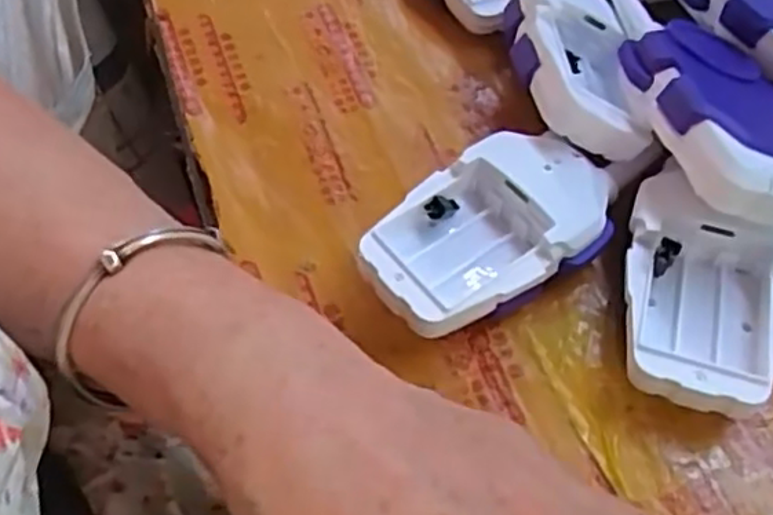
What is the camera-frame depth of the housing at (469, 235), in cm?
34.0
